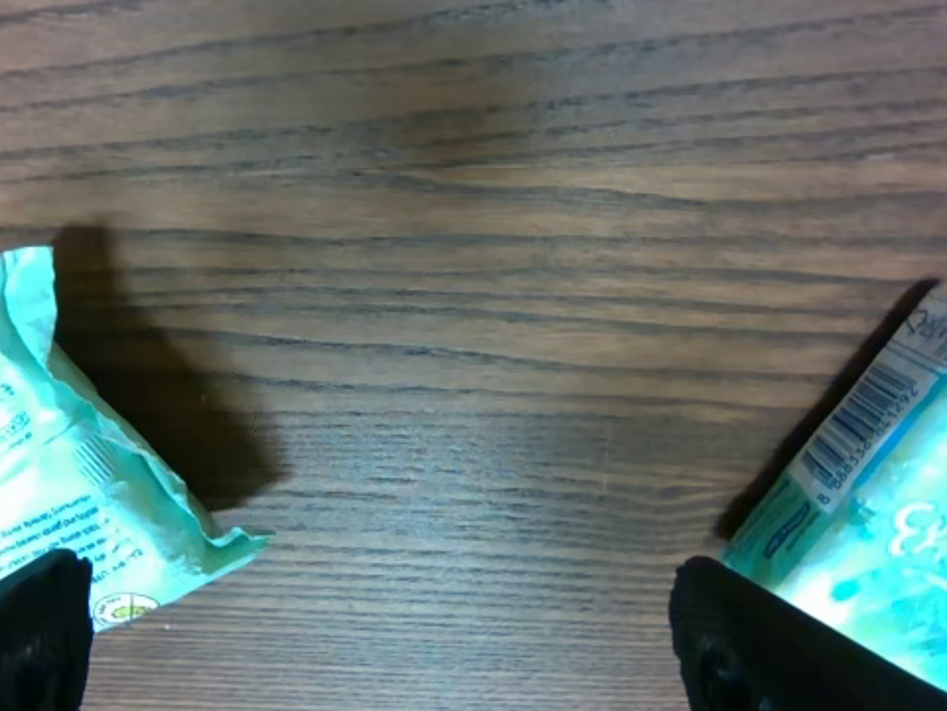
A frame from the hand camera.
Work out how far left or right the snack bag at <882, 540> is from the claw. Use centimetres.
Right 9.2cm.
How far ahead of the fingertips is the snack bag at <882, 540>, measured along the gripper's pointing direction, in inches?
0.9in.
